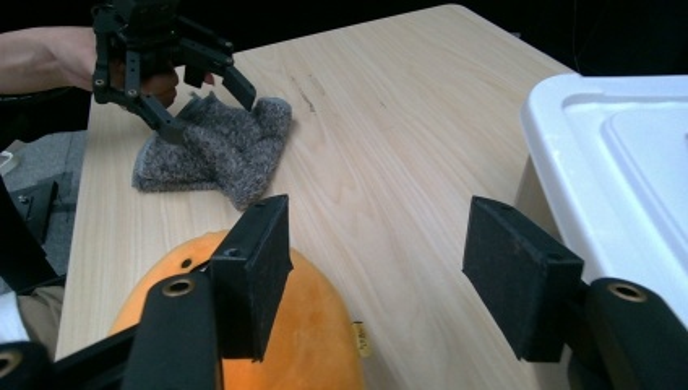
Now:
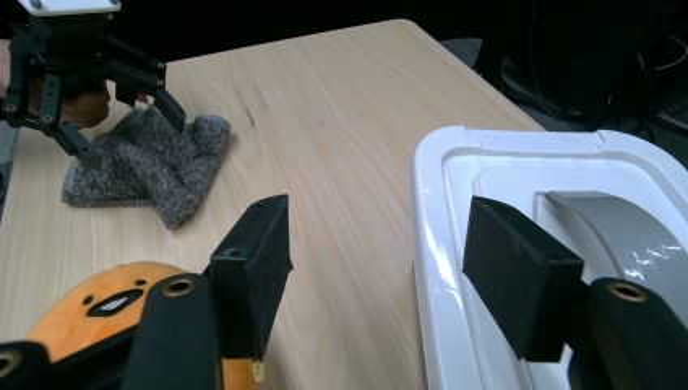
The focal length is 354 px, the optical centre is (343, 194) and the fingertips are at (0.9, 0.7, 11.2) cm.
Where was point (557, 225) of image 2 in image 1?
out of view
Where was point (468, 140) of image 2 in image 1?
[586, 87]
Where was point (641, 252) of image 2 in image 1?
out of view
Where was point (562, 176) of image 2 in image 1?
out of view
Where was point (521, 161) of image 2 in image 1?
[652, 107]
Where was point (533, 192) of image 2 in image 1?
[682, 134]
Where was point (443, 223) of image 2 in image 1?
[582, 167]
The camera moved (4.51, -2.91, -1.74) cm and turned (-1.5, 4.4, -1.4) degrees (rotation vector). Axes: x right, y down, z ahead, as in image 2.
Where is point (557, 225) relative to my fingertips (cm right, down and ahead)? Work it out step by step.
Match in image 1: out of view, so can't triangulate
Estimated depth ≈ 18.0 cm
Right of the camera = (x - centre x) × depth / focal length = (557 - 343) × 18.0 / 354 = 10.9 cm
Down from the camera = (y - centre y) × depth / focal length = (225 - 194) × 18.0 / 354 = 1.6 cm
Offset = (right, down, depth) - fingertips = (10.9, 1.6, 18.0) - (0.9, 0.7, 11.2) = (10.0, 0.9, 6.8) cm
Would closing now pinch that exact spot? no
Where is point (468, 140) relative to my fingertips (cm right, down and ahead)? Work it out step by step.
Match in image 1: (586, 87)
Lens distortion: small
With the camera's turn undone = (586, 87) rotated by (1.5, -4.4, 1.4) degrees = (552, 88)
Parallax in x = 552 - 468 = 84 px
Pixels from centre = 552 - 343 = 209 px
Depth = (focal length × move right - pixels from centre × move ahead) / parallax = (354 × 4.51 - 209 × (-1.74)) / 84 = (1596.54 - (-363.66)) / 84 = 1960.2 / 84 = 23.3 cm
Right of the camera = (x - centre x) × depth / focal length = (468 - 343) × 23.3 / 354 = 8.2 cm
Down from the camera = (y - centre y) × depth / focal length = (140 - 194) × 23.3 / 354 = -3.6 cm
Offset = (right, down, depth) - fingertips = (8.2, -3.6, 23.3) - (0.9, 0.7, 11.2) = (7.3, -4.3, 12.1) cm
Would closing now pinch that exact spot? no
